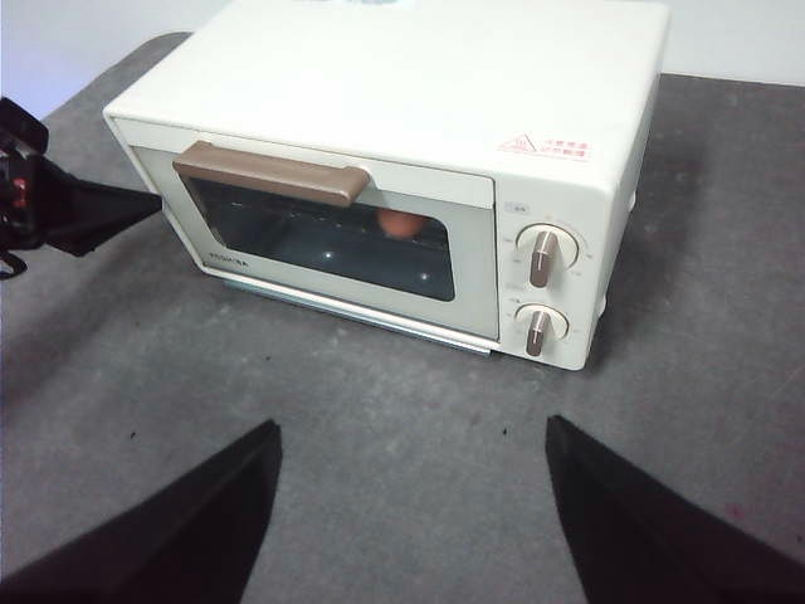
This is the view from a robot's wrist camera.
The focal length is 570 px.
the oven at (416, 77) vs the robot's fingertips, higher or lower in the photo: higher
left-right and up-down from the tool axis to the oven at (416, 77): right 3mm / up 74mm
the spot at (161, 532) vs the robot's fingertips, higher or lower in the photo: lower
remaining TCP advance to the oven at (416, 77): 305mm
